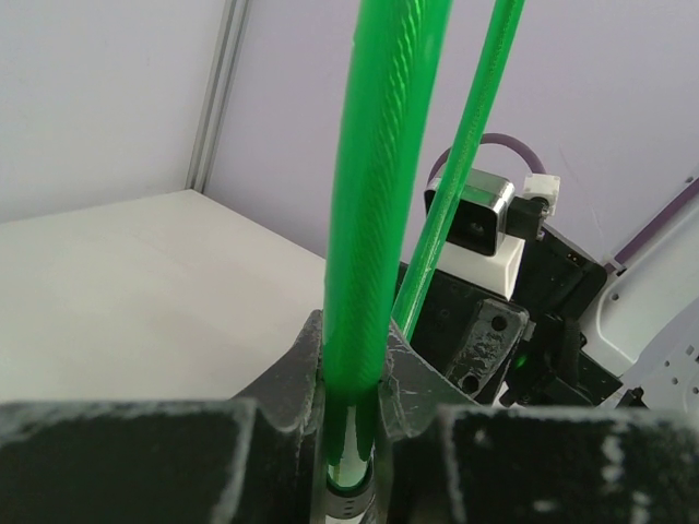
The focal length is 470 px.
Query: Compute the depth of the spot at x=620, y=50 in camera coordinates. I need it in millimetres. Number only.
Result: 612
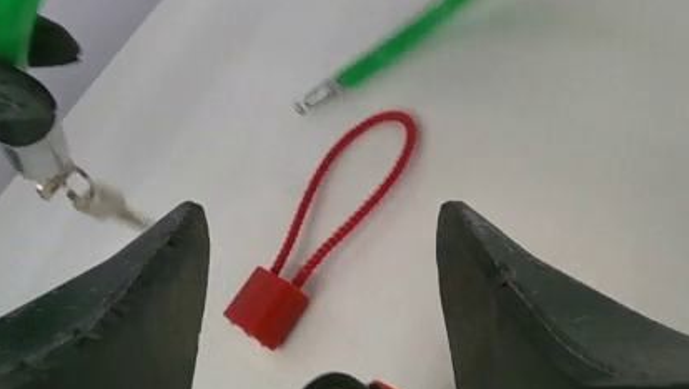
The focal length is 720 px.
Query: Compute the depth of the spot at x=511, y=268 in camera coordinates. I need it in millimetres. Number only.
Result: 105
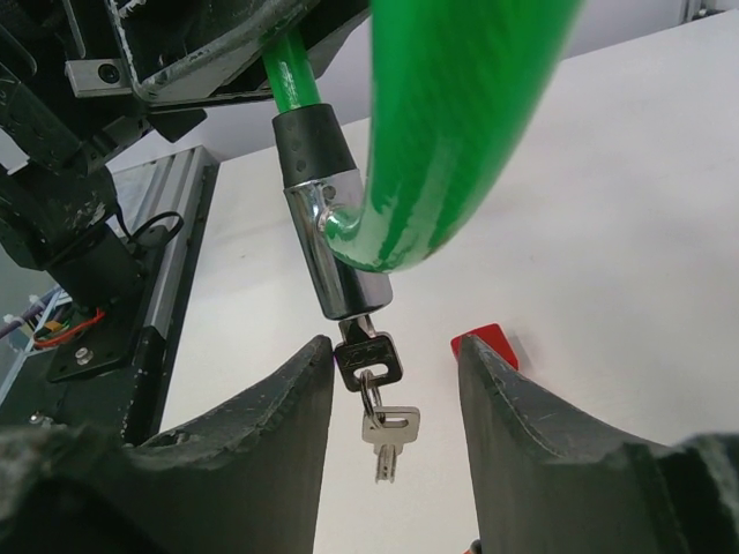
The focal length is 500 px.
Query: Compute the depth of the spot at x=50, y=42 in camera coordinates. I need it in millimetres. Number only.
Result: 249
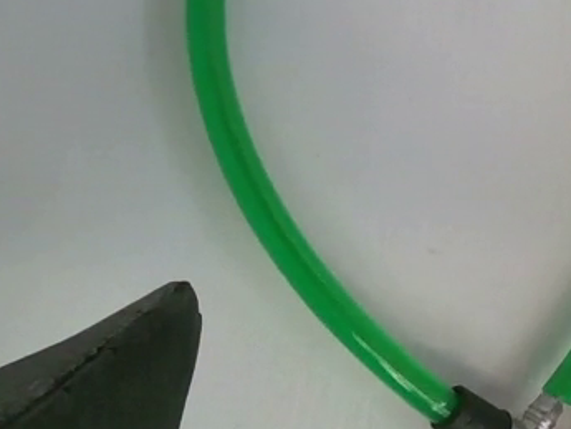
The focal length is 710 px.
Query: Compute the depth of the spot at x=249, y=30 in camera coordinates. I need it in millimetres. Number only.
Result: 238
